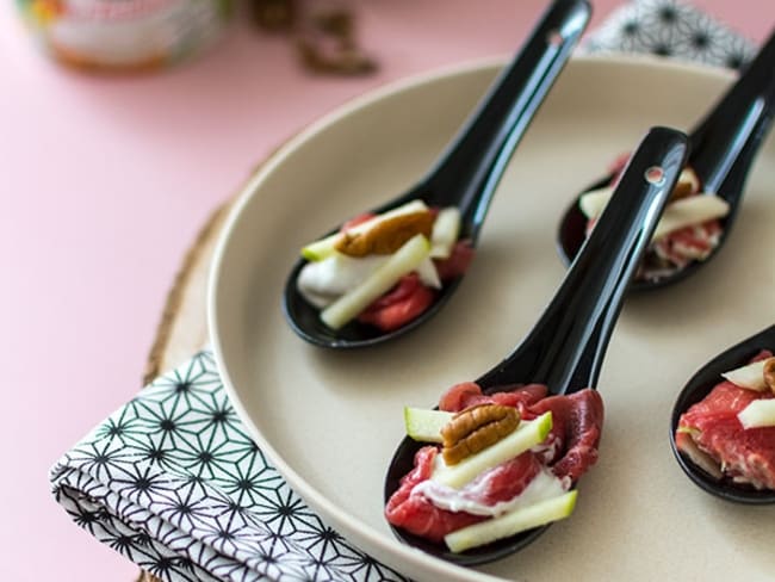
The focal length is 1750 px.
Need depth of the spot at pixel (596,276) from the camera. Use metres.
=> 0.413 metres
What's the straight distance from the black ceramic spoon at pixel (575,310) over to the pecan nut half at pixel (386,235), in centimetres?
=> 5.0 centimetres
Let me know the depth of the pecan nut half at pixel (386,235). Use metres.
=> 0.427 metres
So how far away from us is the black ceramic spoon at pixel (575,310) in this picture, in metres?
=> 0.411 metres
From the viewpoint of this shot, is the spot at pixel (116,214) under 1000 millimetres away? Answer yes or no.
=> Yes
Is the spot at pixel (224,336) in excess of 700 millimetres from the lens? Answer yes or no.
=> No
